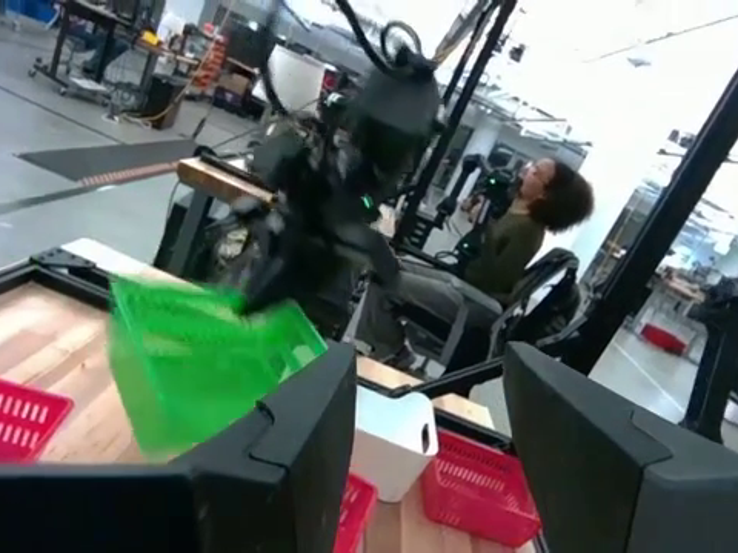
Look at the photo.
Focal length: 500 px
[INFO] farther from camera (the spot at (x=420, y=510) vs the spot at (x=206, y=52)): the spot at (x=206, y=52)
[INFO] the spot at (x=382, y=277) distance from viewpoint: 16.8 inches
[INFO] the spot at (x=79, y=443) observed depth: 18.6 inches
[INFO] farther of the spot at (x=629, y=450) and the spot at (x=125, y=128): the spot at (x=125, y=128)
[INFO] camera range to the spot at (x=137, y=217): 126.2 inches
